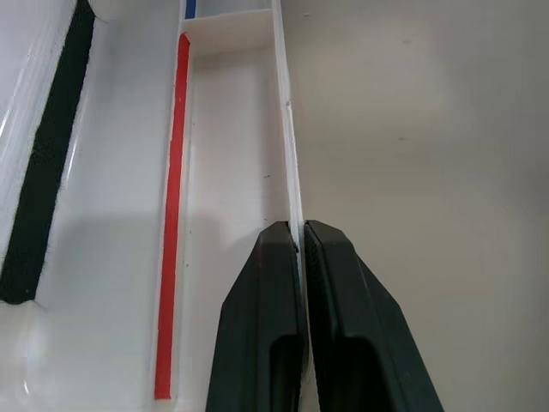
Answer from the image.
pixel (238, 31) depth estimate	13 centimetres
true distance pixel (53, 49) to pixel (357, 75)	11 centimetres
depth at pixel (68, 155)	12 centimetres
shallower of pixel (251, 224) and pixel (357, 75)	pixel (251, 224)
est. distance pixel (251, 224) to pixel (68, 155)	7 centimetres
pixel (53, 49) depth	12 centimetres
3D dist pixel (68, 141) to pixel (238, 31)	8 centimetres
